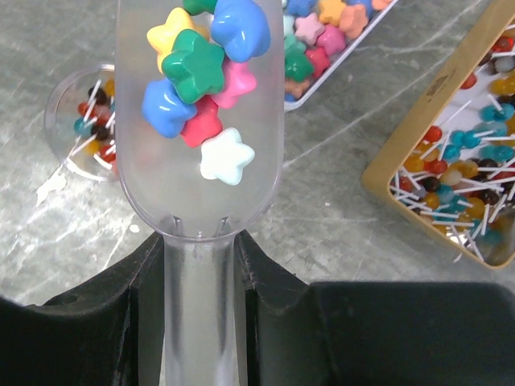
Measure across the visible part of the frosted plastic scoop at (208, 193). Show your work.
Physical size: about 5.2 cm
Endpoints: (125, 193), (273, 193)
Apparent size = 273 - 125 = 148 px
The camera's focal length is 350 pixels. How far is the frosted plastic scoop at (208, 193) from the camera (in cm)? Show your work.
Depth = focal length * physical size / apparent size = 350 * 5.2 / 148 = 12.3 cm
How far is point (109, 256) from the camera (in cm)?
31.7
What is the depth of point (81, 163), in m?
0.306
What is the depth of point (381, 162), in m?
0.282
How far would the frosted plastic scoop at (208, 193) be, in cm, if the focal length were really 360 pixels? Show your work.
Depth = focal length * physical size / apparent size = 360 * 5.2 / 148 = 12.6 cm
